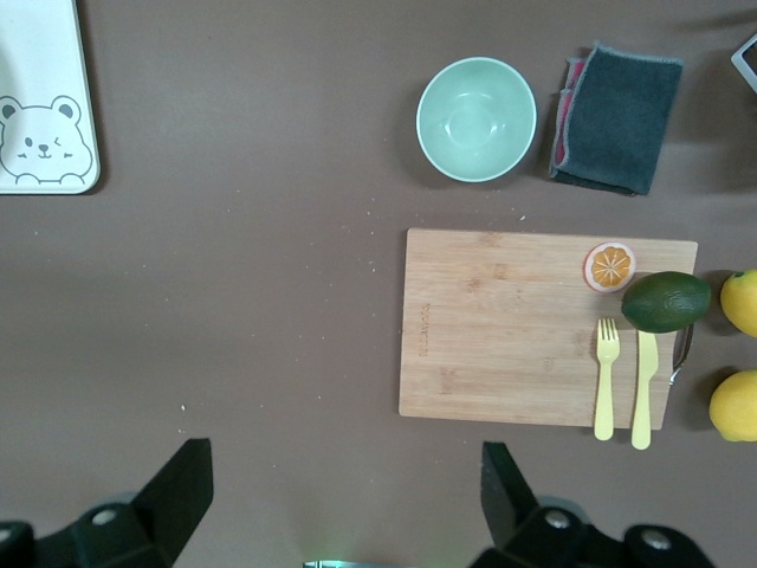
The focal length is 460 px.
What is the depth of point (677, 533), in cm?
9.7
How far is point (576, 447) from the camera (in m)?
0.59
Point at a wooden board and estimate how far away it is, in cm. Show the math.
Pixel: (510, 326)
Edge pixels: (543, 424), (551, 235)
Size in pixels = √((551 - 543)² + (424 - 235)²) = 189 px
True size ≈ 23.7 cm
Depth = focal length · true size / size in pixels = 460 · 23.7 / 189 = 57.7 cm
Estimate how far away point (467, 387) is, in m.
0.57
